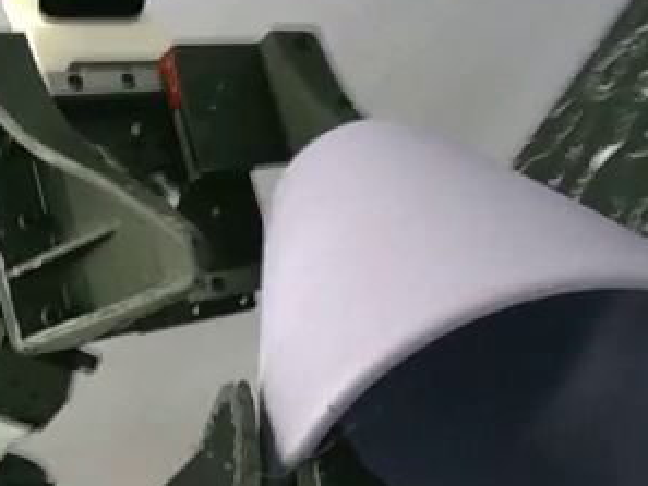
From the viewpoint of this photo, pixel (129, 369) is 0.857 metres away.
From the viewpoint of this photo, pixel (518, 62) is 0.883 metres away.
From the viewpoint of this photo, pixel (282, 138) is 0.320 metres away.
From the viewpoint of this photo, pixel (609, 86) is 0.835 metres away.
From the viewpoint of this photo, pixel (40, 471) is 0.595 metres away.
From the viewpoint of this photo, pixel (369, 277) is 0.126 metres away.
